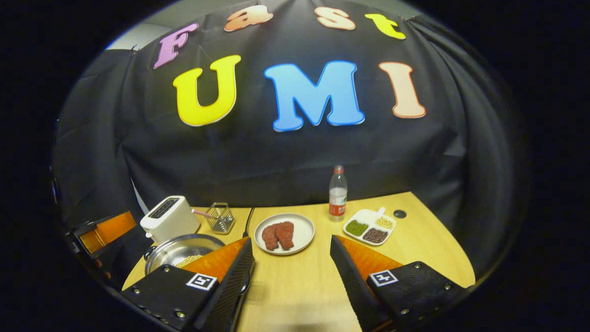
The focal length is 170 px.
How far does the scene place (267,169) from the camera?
624 mm

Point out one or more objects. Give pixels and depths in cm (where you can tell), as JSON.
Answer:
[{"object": "bottle", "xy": [337, 193], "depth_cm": 51.1}, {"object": "pot", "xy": [176, 248], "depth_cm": 33.7}, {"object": "divided dish", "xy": [370, 228], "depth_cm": 45.4}, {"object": "dark strip", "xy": [242, 286]}, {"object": "wooden table", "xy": [417, 240]}, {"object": "white toaster", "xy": [170, 218], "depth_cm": 36.5}]

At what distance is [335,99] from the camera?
0.517m

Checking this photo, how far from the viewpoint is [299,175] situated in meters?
0.632

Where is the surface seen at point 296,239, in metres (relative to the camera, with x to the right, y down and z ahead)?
(0.006, 0.266, 0.471)

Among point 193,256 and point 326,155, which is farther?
point 326,155

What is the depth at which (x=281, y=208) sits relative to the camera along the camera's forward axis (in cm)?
65.8

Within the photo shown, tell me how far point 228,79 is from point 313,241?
718 mm

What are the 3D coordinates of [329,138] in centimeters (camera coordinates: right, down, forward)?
(12.7, -11.3, 57.1)

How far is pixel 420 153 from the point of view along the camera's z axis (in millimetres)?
554

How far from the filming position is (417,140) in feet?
1.767

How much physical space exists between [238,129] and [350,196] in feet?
1.800

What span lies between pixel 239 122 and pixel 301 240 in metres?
0.512

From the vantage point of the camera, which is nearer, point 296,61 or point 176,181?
point 296,61

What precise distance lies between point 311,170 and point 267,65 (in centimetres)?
49.1

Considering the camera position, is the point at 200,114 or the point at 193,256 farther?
the point at 200,114

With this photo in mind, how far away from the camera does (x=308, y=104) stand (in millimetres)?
527

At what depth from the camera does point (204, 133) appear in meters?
0.559
